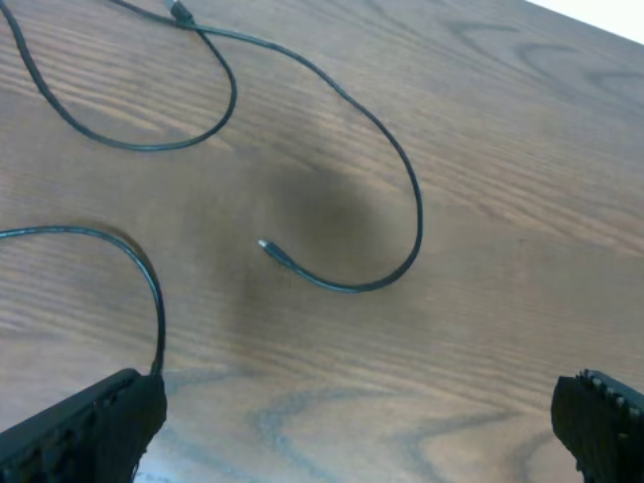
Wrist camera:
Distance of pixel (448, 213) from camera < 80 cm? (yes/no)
Yes

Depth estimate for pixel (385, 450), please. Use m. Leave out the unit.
0.327

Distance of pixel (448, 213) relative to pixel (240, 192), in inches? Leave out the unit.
7.7

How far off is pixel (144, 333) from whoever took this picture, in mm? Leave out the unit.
328

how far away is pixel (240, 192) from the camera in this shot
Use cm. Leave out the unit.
38.3

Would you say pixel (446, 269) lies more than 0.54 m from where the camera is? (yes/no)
No

